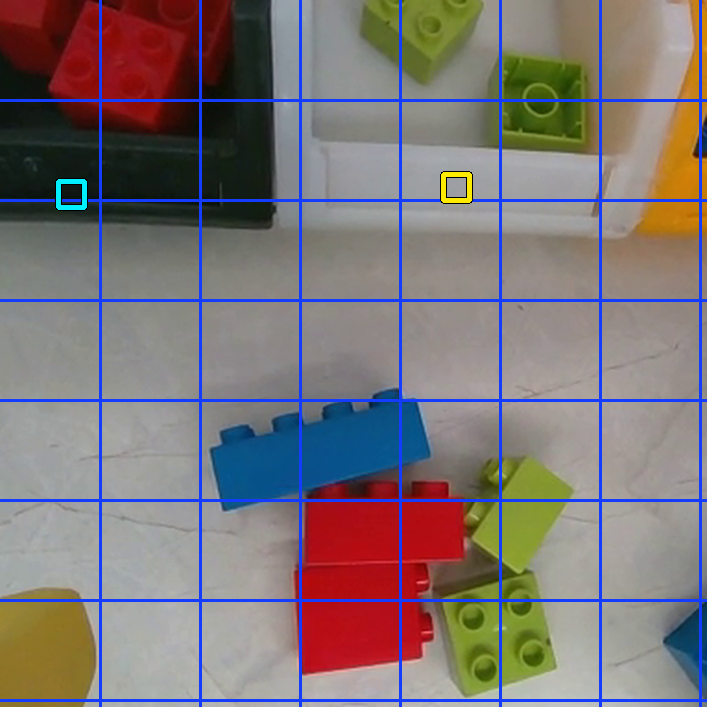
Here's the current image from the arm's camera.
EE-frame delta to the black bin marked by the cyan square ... 11.1 cm to the left; 2.1 cm up; 14.4 cm forward.
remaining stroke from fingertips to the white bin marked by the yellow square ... 16.3 cm.
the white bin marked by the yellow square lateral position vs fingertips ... 0.3 cm to the right.
